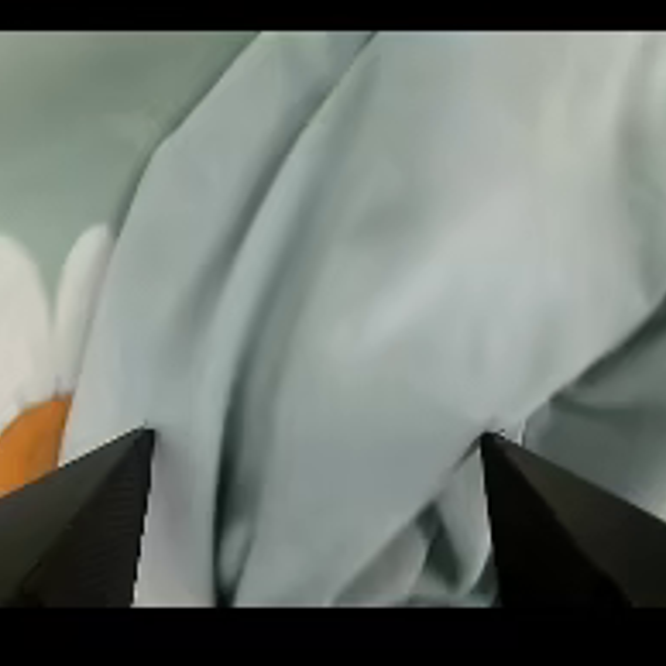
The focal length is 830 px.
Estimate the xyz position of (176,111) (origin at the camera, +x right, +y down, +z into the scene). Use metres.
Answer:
(-0.036, -0.051, 0.191)

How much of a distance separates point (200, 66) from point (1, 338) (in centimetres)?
7.8

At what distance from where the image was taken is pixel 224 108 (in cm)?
19.3

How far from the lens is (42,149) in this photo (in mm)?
180

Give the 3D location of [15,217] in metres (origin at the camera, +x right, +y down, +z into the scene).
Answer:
(-0.071, -0.026, 0.183)

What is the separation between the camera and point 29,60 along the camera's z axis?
6.80 inches

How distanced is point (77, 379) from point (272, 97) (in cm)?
8.4

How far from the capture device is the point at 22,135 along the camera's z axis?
0.177m

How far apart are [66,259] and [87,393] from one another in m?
0.033

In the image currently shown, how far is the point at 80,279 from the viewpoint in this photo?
0.195 m

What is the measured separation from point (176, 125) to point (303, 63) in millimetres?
33

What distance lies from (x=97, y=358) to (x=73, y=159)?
47 millimetres

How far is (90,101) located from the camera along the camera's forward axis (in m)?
0.181

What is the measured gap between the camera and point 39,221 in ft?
0.609

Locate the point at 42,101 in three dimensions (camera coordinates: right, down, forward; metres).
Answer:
(-0.062, -0.050, 0.177)

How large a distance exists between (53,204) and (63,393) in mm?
48

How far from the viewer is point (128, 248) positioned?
194 millimetres

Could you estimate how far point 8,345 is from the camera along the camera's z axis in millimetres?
193
